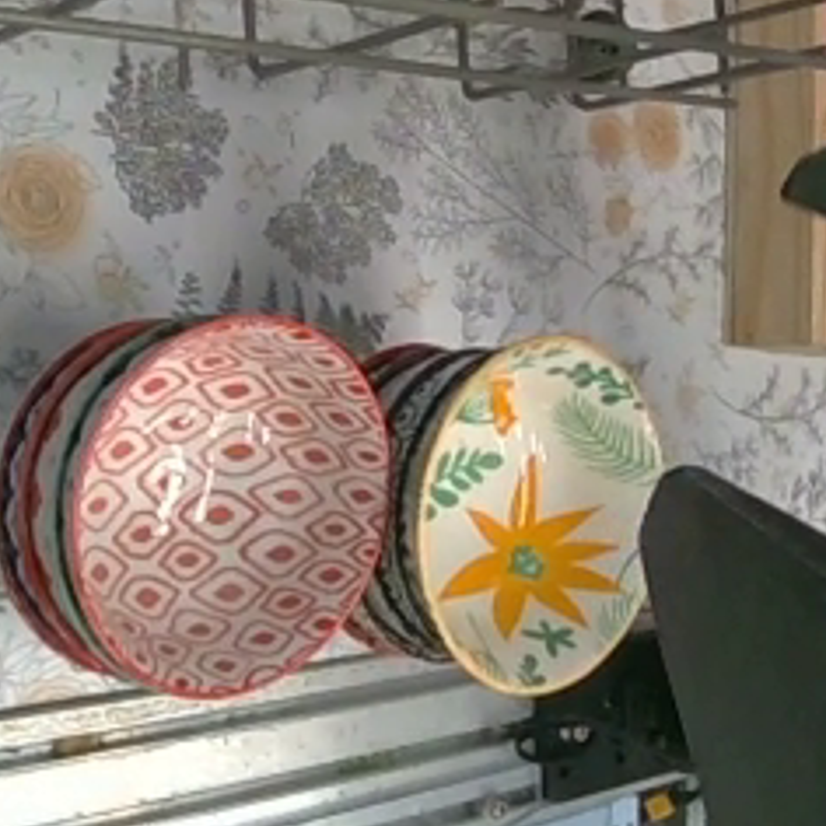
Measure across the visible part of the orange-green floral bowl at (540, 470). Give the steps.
Actual span ~ 12.4 cm
Edges: (540, 337), (540, 694)
Span in the image = 694 - 337 = 357 px
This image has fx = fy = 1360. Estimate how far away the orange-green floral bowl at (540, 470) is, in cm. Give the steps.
Depth = focal length * actual span / span in the image = 1360 * 12.4 / 357 = 47.2 cm
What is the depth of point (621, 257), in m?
0.688
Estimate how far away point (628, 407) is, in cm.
49.9
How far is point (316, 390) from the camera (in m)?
0.446
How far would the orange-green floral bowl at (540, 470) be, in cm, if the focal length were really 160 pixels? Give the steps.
Depth = focal length * actual span / span in the image = 160 * 12.4 / 357 = 5.6 cm
